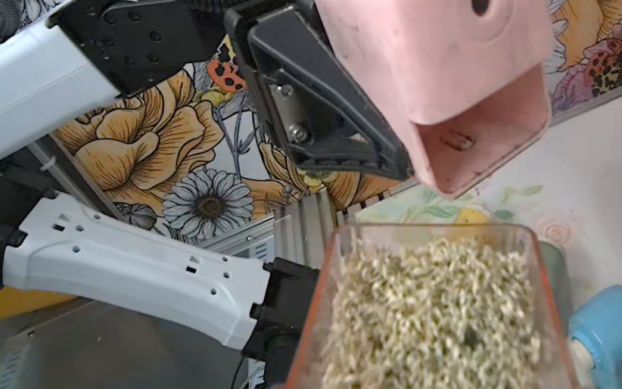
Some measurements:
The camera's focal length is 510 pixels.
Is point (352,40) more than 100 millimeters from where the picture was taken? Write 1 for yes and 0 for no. 1
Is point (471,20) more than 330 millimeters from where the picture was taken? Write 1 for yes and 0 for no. 0
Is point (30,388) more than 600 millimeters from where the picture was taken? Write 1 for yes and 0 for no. 1
